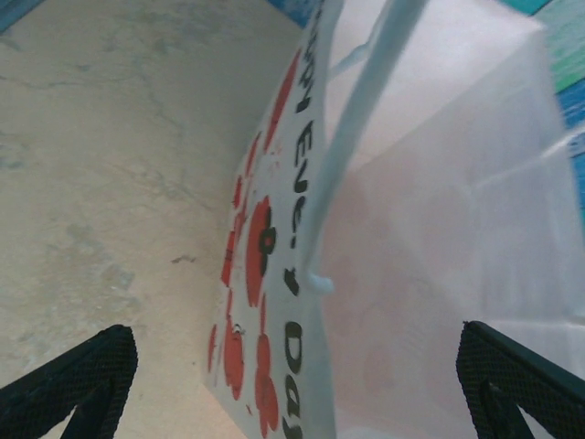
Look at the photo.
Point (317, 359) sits 0.102 m from the camera.
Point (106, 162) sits 0.339 m from the camera.
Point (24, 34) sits 0.340 m from the camera.
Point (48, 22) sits 0.351 m from the camera.
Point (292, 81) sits 0.170 m from the camera.
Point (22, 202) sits 0.306 m from the camera.
